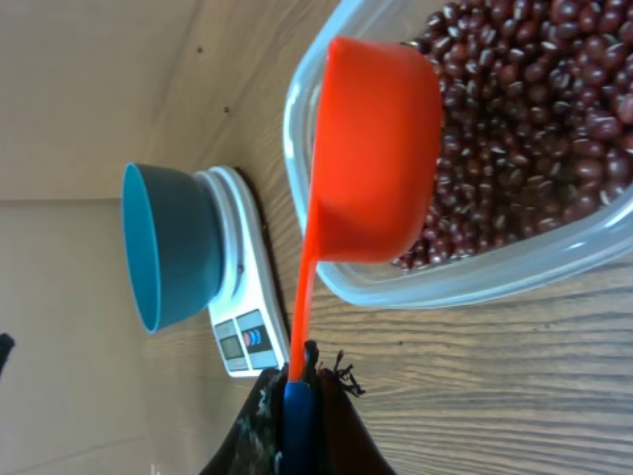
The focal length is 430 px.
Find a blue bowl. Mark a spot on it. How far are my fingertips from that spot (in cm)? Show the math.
Where the fingertips would meet: pixel (310, 393), depth ≈ 9.5 cm
Blue bowl: pixel (170, 222), depth ≈ 35.9 cm
Forward = object depth - fingertip depth = 35.9 - 9.5 = 26.4 cm
Right of the fingertips ≈ -11.8 cm
Down from the fingertips ≈ -4.6 cm
Distance = √(forward² + right² + down²) = √(26.4² + (-11.8)² + (-4.6)²) = 29.3 cm
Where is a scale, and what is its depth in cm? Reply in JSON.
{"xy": [245, 317], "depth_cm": 41.6}
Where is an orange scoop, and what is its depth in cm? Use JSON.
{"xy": [377, 129], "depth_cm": 9.7}
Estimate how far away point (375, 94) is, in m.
0.097
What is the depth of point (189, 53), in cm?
56.0
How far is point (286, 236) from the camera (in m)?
0.378
